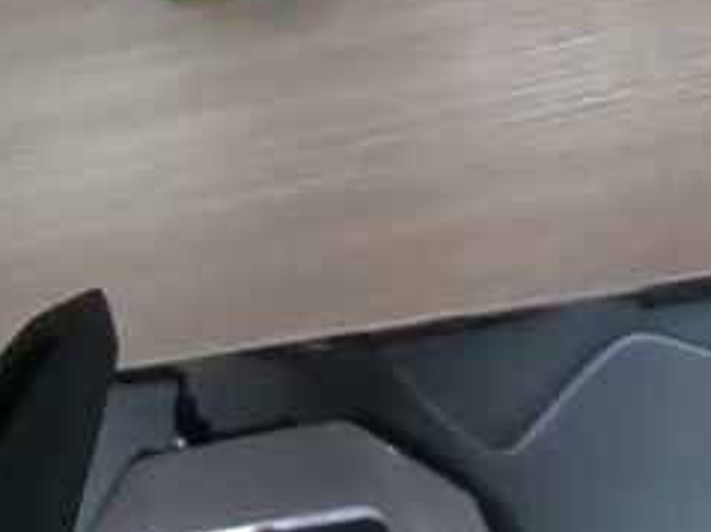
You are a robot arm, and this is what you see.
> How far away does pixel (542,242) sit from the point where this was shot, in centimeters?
41.1 cm from the camera.
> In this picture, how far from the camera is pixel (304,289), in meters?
Pixel (304,289) sits about 0.432 m away.
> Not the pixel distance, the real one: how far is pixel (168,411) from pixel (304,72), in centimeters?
roughly 85.5 cm
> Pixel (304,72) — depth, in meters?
0.439 m from the camera.
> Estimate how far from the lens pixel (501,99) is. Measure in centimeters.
About 41.9 cm.
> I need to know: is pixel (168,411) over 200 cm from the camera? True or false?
False.
